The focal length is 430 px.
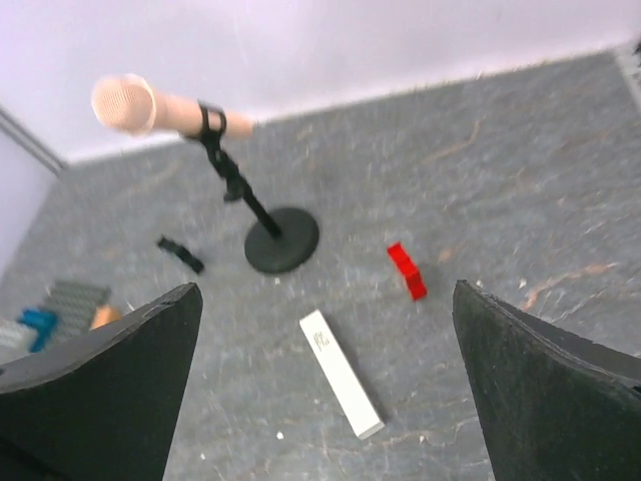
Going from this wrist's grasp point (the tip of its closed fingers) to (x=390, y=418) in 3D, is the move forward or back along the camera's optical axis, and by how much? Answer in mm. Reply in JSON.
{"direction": "forward", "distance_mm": 310}

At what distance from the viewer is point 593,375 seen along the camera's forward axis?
7.0cm

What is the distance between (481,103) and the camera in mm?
666

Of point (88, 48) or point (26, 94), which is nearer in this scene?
point (88, 48)

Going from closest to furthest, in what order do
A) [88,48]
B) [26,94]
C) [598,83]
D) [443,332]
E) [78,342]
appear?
[78,342]
[443,332]
[598,83]
[88,48]
[26,94]

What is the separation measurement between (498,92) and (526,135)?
106 mm

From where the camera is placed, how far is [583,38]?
2.165 feet

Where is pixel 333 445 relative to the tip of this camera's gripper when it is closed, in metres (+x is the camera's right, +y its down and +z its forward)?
(0.012, 0.203, 0.314)

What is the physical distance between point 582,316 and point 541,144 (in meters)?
0.255

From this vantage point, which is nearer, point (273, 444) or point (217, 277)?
point (273, 444)

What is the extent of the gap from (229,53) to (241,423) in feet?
1.948

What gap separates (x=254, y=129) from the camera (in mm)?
826

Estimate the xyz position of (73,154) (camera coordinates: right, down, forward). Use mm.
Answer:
(-565, -196, 995)

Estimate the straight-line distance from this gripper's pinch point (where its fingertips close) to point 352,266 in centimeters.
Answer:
43.4

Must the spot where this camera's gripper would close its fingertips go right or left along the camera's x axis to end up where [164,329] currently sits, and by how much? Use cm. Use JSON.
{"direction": "left", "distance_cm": 4.4}

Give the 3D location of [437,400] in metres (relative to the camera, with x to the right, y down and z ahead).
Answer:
(0.123, 0.169, 0.452)

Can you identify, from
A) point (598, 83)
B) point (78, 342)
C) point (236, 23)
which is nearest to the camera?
point (78, 342)

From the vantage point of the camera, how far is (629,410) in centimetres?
6.1

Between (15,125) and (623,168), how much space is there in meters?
1.117

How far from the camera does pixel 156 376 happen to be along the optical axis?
0.367 ft

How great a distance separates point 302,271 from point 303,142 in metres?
0.262

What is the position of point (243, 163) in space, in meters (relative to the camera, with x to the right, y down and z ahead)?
(-0.137, -0.137, 0.780)

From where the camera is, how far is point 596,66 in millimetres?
630

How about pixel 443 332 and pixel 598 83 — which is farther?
pixel 598 83

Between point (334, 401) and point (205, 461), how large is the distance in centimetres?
16.6

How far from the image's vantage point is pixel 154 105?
15.09 inches

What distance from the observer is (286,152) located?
757 millimetres
